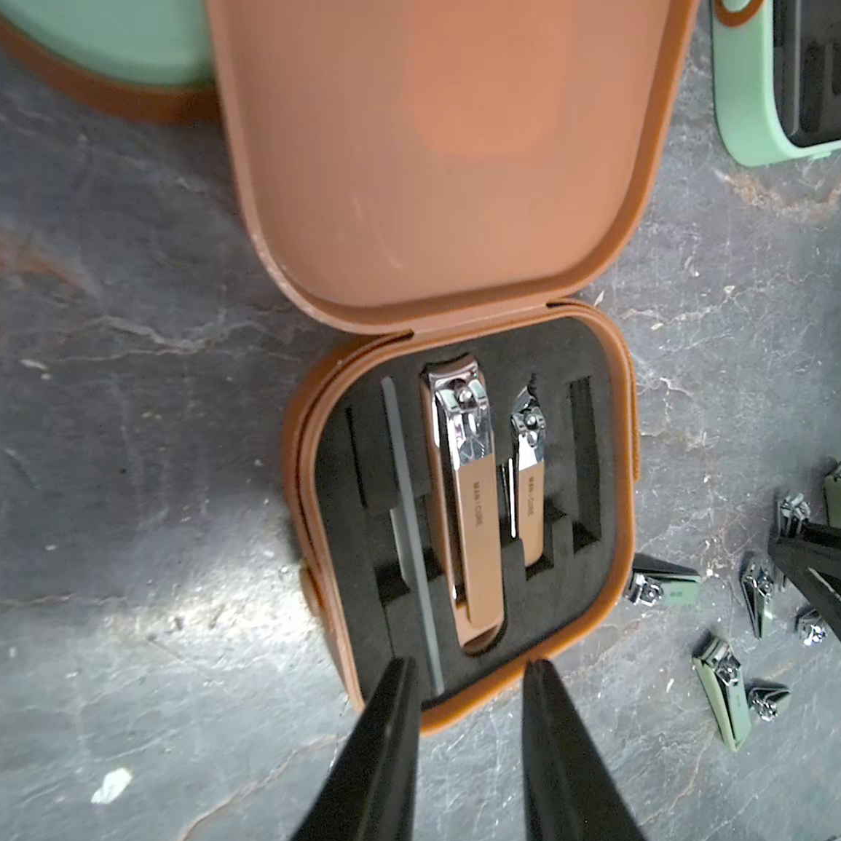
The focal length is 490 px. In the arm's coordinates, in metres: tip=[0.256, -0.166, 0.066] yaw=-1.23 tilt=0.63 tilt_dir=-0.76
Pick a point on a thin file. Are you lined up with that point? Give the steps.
Thin file: at (411, 518)
Where the gripper would land if it went straight down: (381, 589)
Offset right in the picture ≈ 0.009 m
Offset up in the picture ≈ 0.017 m
Picture right, in the arm's axes = (cos(yaw), sin(yaw)) = (cos(-1.23), sin(-1.23)) = (0.334, -0.942)
Picture up, in the arm's axes = (-sin(yaw), cos(yaw)) = (0.942, 0.334)
Move = offset right × picture right + offset up × picture up = 0.009 × (0.334, -0.942) + 0.017 × (0.942, 0.334) = (0.019, -0.003) m
Goal = tip + move = (0.256, -0.166) + (0.019, -0.003) = (0.275, -0.169) m
Length of the move = √(0.019² + (-0.003)²) = 0.019 m
Lined up (within 0.02 m)? 0.019 < 0.02, so yes
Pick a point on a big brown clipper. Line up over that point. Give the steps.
Big brown clipper: at (469, 480)
Where the gripper would land if it went straight down: (381, 589)
Offset right in the picture ≈ 0.025 m
Offset up in the picture ≈ 0.025 m
Picture right, in the arm's axes = (cos(yaw), sin(yaw)) = (cos(-1.23), sin(-1.23)) = (0.334, -0.942)
Picture up, in the arm's axes = (-sin(yaw), cos(yaw)) = (0.942, 0.334)
Move = offset right × picture right + offset up × picture up = 0.025 × (0.334, -0.942) + 0.025 × (0.942, 0.334) = (0.032, -0.015) m
Goal = tip + move = (0.256, -0.166) + (0.032, -0.015) = (0.288, -0.181) m
Length of the move = √(0.032² + (-0.015)²) = 0.035 m
Lined up before moving (within 0.02 m)? 0.035 ≥ 0.02, so no
